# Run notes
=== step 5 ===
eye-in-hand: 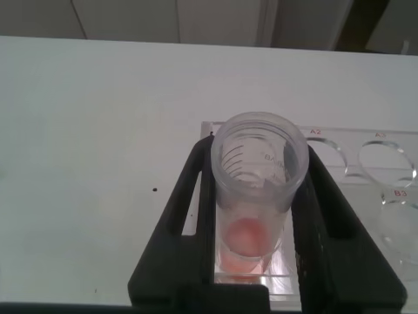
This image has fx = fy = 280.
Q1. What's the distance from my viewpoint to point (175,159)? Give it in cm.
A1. 22.6

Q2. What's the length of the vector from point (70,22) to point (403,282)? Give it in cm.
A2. 131.5

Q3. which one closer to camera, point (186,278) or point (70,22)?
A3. point (186,278)

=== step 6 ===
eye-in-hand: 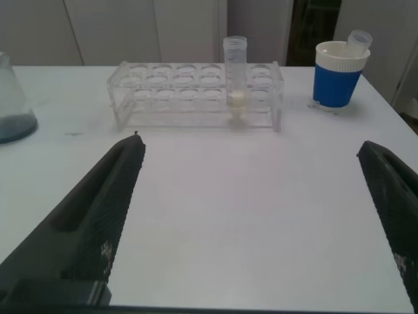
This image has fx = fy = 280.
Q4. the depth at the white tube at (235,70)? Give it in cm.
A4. 37.1

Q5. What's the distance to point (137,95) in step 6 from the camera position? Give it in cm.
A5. 42.8

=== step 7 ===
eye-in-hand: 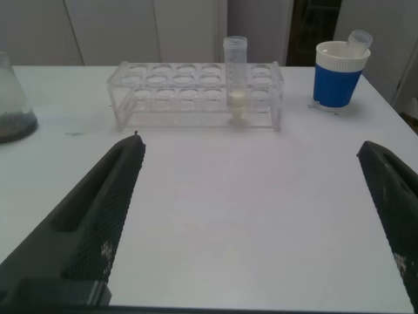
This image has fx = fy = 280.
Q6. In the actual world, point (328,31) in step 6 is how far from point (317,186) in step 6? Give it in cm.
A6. 270.7

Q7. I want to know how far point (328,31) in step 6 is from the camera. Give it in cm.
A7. 254.3

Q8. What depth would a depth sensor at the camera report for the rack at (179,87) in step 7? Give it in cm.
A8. 39.3

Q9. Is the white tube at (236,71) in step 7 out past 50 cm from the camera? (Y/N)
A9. N

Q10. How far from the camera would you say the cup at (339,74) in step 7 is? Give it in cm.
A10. 40.1

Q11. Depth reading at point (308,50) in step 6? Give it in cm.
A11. 259.6

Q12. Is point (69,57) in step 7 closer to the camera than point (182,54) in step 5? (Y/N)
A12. N

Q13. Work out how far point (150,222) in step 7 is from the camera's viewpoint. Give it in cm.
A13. 29.3

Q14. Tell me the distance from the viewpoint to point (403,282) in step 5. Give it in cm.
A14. 16.7

